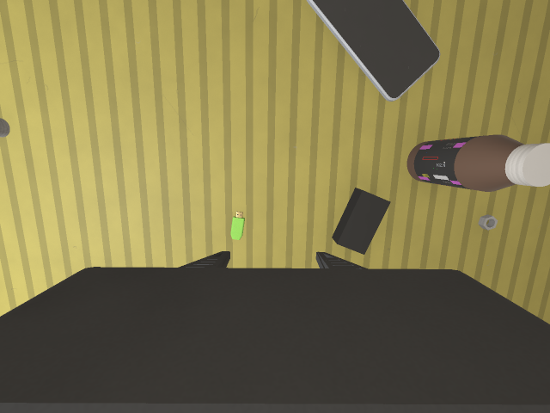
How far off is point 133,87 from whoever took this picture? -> around 0.276 meters
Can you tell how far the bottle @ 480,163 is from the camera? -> around 0.202 meters
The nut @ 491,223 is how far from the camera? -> around 0.315 meters
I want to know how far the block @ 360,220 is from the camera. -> around 0.288 meters
